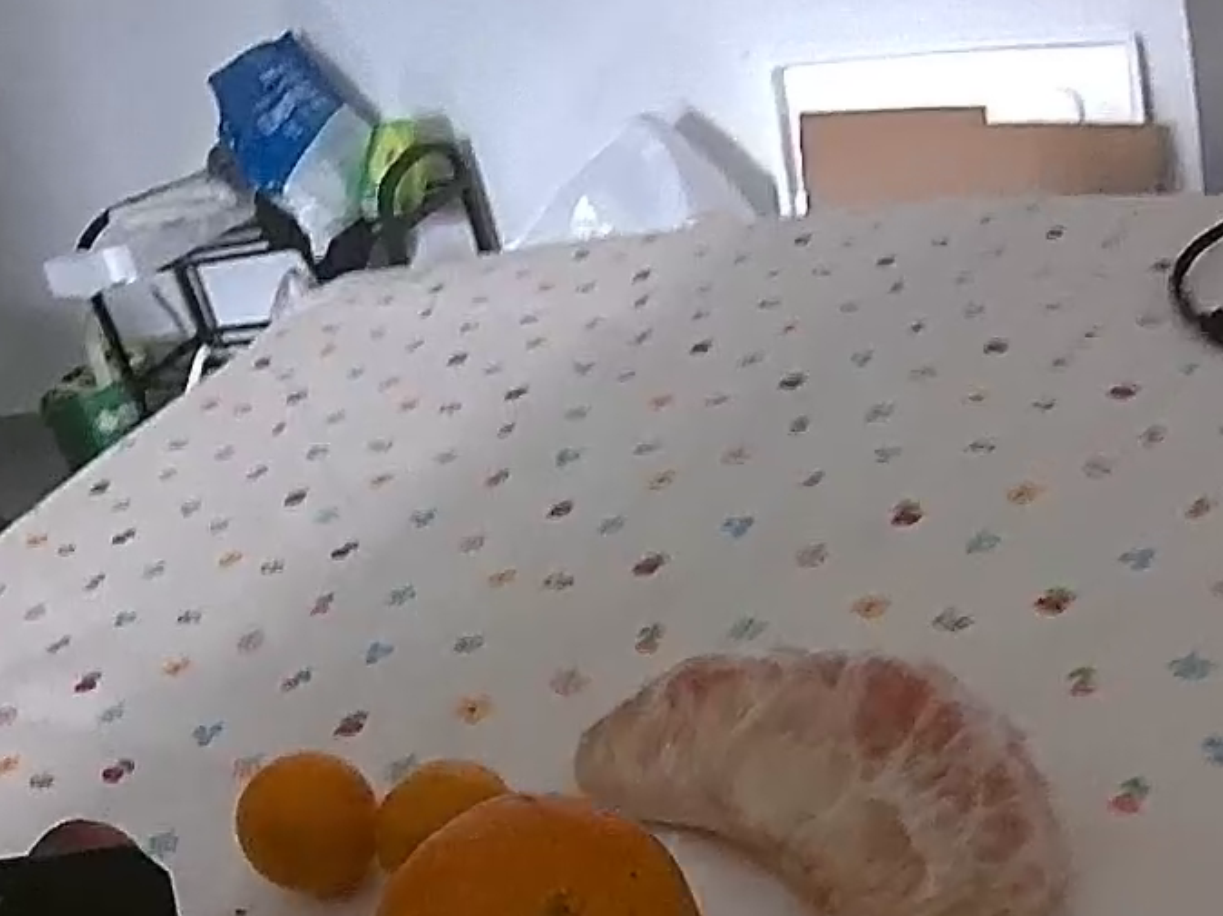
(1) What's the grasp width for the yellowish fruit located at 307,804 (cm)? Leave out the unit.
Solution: 2.5
